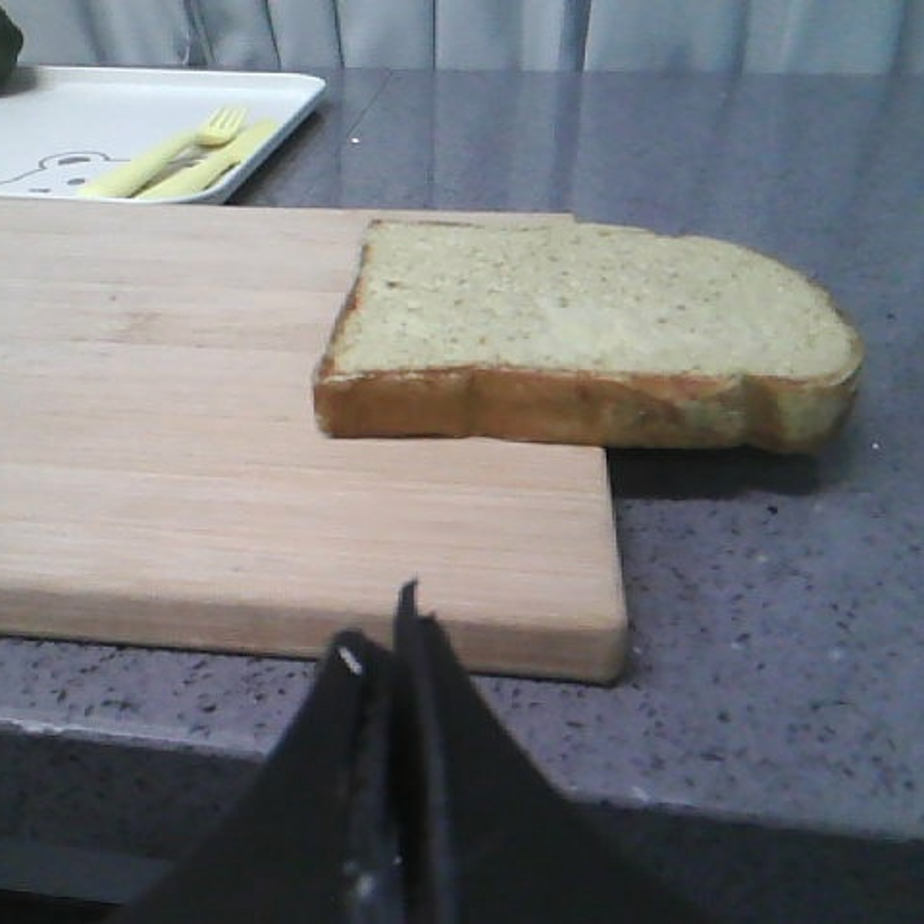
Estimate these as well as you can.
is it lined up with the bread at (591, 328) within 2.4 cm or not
No

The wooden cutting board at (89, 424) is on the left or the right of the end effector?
Should be left.

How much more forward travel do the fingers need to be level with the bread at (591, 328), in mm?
Approximately 157 mm.

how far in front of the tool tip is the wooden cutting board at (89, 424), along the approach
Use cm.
About 13.9 cm along the axis.

